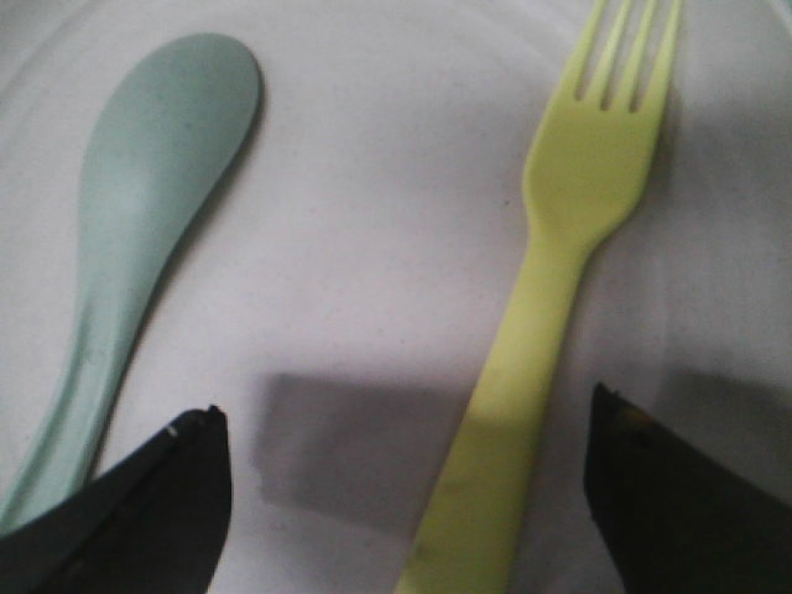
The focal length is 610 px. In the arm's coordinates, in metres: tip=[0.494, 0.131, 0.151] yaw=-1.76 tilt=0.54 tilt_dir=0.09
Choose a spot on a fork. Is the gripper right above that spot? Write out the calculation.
Fork: pixel (589, 160)
Where the gripper would land: (424, 437)
Gap right in the image ~ 0.039 m
Gap up in the image ~ 0.060 m
Image right, in the arm's axes = (cos(yaw), sin(yaw)) = (cos(-1.76), sin(-1.76)) = (-0.188, -0.982)
Image up, in the arm's axes = (-sin(yaw), cos(yaw)) = (0.982, -0.188)
Move = gap right * image right + gap up * image up = 0.039 * (-0.188, -0.982) + 0.060 * (0.982, -0.188) = (0.052, -0.050) m
New position = tip + move = (0.494, 0.131) + (0.052, -0.050) = (0.546, 0.081) m
Distance to move = sqrt(0.052**2 + (-0.050)**2) = 0.072 m
Lined up (within 0.02 m)? 0.072 >= 0.02, so no
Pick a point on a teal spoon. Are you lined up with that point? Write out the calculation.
Teal spoon: pixel (175, 123)
Where the gripper would land: (424, 437)
Gap right in the image ~ -0.053 m
Gap up in the image ~ 0.072 m
Image right, in the arm's axes = (cos(yaw), sin(yaw)) = (cos(-1.76), sin(-1.76)) = (-0.188, -0.982)
Image up, in the arm's axes = (-sin(yaw), cos(yaw)) = (0.982, -0.188)
Move = gap right * image right + gap up * image up = -0.053 * (-0.188, -0.982) + 0.072 * (0.982, -0.188) = (0.081, 0.039) m
New position = tip + move = (0.494, 0.131) + (0.081, 0.039) = (0.575, 0.170) m
Distance to move = sqrt(0.081**2 + 0.039**2) = 0.090 m
Lined up (within 0.02 m)? 0.090 >= 0.02, so no
